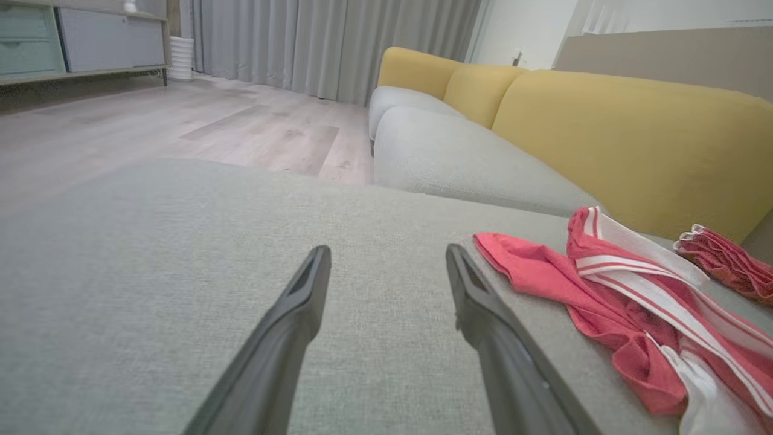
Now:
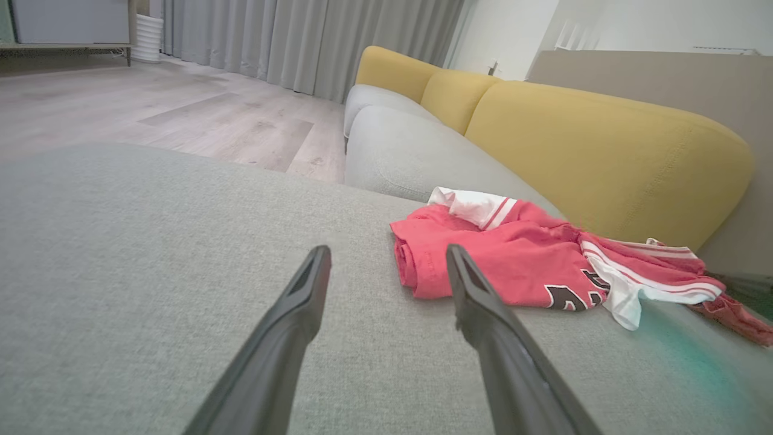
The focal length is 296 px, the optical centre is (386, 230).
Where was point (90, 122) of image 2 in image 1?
[137, 141]
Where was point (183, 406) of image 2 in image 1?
hidden
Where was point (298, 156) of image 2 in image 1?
[327, 160]
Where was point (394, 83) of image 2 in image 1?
[416, 82]
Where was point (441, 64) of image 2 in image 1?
[462, 59]
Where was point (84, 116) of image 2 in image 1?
[131, 135]
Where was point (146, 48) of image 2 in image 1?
[180, 67]
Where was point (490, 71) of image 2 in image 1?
[514, 62]
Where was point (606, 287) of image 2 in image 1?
moved
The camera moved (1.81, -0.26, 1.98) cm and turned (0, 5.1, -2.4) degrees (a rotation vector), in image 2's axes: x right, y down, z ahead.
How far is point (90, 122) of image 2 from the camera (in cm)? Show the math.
Same point in image 1: (137, 141)
Lens distortion: too large to triangulate
Depth by eye ≈ 119.0 cm
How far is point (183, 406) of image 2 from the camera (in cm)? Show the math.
Same point in image 1: hidden, so can't triangulate
Depth by eye ≈ 13.7 cm
